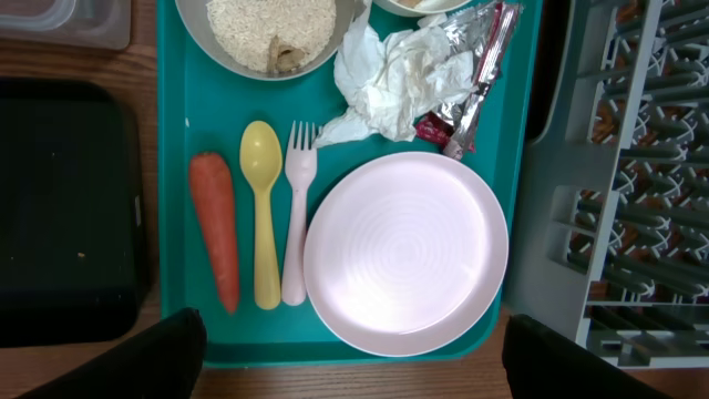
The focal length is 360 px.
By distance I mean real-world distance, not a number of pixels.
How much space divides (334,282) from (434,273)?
0.096 metres

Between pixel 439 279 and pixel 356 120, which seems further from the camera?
pixel 439 279

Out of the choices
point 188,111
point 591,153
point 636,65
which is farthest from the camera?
point 188,111

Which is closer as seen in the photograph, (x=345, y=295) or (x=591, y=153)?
(x=591, y=153)

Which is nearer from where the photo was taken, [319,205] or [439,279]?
[319,205]

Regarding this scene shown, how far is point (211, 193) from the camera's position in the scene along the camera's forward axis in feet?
0.898

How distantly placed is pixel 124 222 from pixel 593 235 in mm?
361

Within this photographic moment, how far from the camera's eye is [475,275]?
0.345 meters

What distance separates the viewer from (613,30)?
25.2cm

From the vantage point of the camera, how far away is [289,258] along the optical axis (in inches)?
12.33

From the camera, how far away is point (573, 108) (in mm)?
281

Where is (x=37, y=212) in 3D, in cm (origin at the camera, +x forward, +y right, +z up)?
(28.0, -25.1, -0.9)

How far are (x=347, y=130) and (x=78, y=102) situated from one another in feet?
0.678

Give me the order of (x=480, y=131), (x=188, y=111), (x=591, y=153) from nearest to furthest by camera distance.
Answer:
(x=591, y=153), (x=188, y=111), (x=480, y=131)

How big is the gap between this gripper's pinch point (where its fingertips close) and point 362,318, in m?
0.251

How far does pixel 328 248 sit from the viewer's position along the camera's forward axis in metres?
0.318

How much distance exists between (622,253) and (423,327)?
0.705ft

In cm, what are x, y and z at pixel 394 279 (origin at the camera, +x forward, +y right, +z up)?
(33.5, 3.6, -7.4)

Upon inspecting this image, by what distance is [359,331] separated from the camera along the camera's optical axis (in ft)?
1.079

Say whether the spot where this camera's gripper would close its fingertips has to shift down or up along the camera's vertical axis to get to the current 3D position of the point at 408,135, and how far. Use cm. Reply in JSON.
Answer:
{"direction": "up", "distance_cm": 8.3}

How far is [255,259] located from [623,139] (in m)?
0.290

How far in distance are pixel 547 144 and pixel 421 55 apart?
134 millimetres

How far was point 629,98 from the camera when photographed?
0.237 m

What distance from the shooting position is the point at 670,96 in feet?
1.101

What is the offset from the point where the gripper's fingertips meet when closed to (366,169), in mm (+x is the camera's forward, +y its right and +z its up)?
(204, 9, 60)

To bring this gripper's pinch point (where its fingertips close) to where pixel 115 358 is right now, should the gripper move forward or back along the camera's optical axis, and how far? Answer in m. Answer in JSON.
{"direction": "back", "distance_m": 0.030}

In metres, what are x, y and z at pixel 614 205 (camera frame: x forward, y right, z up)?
(0.249, 0.180, -0.003)
